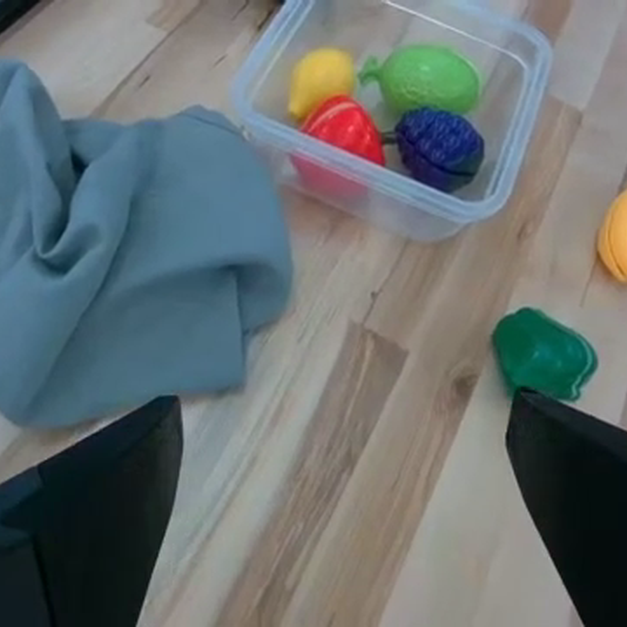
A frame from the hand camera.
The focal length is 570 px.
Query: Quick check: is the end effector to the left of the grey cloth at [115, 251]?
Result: No.
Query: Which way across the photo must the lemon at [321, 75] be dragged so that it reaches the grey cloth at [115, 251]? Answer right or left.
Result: Left.
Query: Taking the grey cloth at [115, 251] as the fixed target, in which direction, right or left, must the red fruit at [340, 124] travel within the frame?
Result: Left.
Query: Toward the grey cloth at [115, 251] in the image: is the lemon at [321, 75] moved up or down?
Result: Down.
